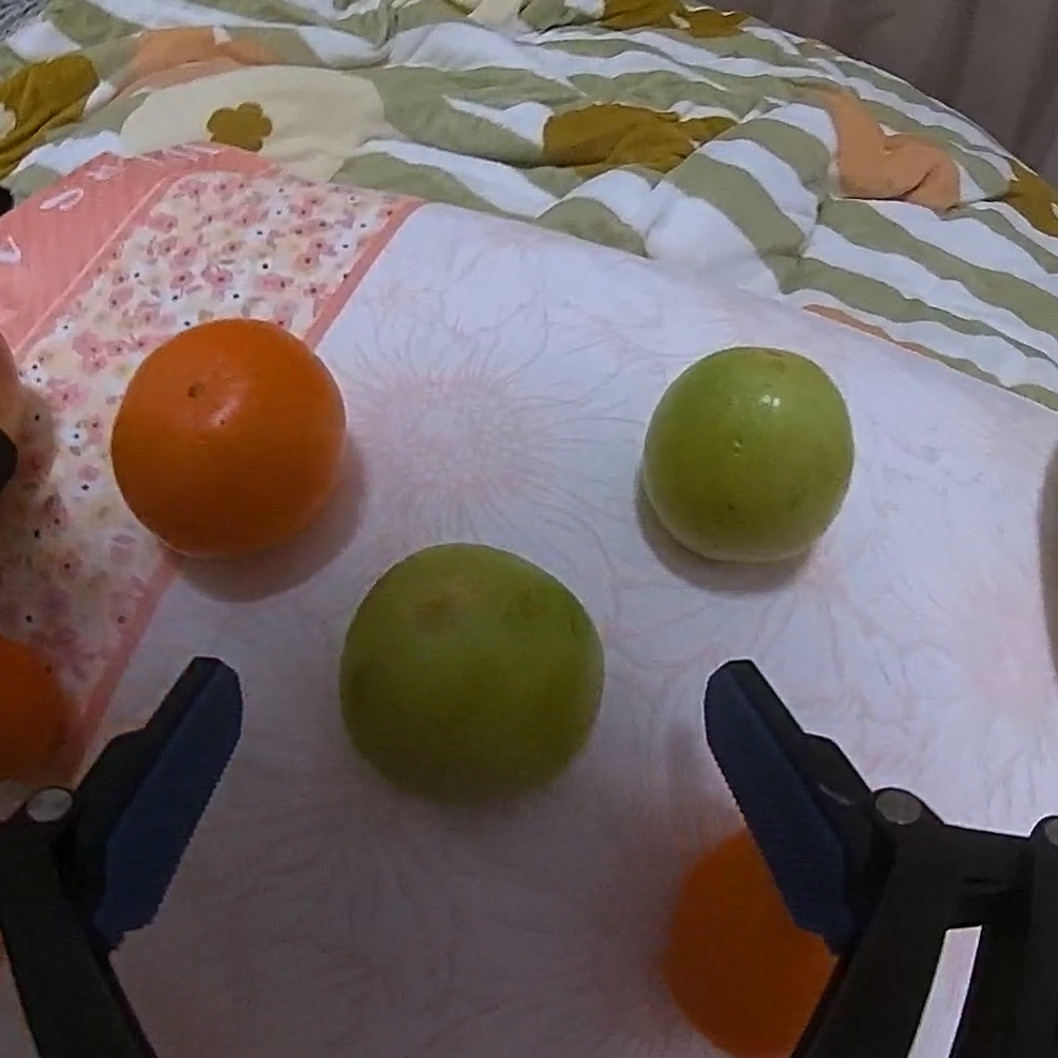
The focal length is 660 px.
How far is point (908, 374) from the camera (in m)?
0.203
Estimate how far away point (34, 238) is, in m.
0.222
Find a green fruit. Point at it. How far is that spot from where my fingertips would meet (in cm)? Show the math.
Where the fingertips would meet: pixel (473, 676), depth: about 12.9 cm
Green fruit: pixel (468, 661), depth: about 10.7 cm
Ahead = object depth - fingertip depth = 10.7 - 12.9 = -2.2 cm
Right of the fingertips: about -0.1 cm
Down from the fingertips: about -0.9 cm
Distance = sqrt(ahead^2 + right^2 + down^2) = sqrt((-2.2)^2 + (-0.1)^2 + (-0.9)^2) = 2.4 cm
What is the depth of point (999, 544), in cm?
16.8
